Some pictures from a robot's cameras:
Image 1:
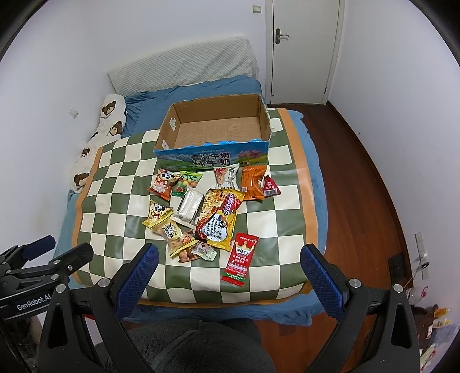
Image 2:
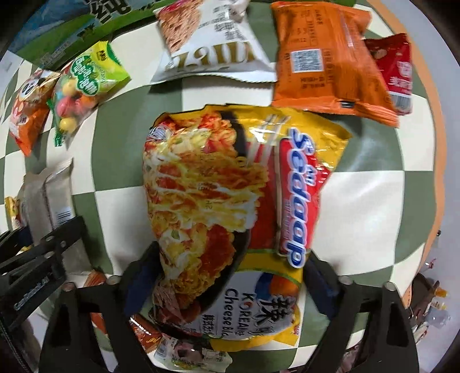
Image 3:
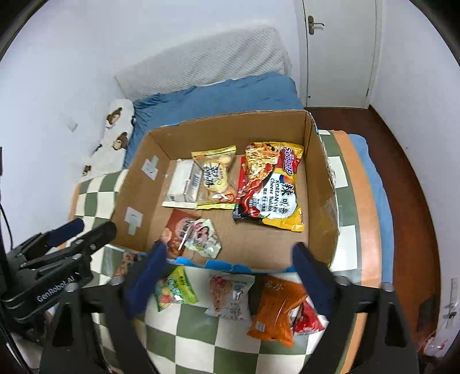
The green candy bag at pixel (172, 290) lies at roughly 29 cm from the camera.
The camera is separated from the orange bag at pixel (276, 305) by 21 cm.
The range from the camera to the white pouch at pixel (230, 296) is 26 cm.
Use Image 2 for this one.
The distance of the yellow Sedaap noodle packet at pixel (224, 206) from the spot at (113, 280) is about 7 cm.
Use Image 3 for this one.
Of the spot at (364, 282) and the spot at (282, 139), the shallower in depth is the spot at (364, 282).
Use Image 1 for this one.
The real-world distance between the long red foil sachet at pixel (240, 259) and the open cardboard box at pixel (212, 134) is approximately 42 cm.
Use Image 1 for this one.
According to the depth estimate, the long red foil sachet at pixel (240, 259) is 42 cm from the camera.
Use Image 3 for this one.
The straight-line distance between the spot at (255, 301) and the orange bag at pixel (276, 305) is 4 cm.
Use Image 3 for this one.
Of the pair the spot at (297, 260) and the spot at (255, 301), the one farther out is the spot at (255, 301).
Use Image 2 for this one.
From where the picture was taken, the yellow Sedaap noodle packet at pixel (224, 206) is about 7 cm away.
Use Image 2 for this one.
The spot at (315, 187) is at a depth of 7 cm.
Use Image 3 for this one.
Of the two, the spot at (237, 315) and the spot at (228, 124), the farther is the spot at (228, 124).
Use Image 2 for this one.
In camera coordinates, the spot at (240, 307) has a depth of 7 cm.
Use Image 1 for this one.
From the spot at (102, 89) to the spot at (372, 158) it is 269 cm.
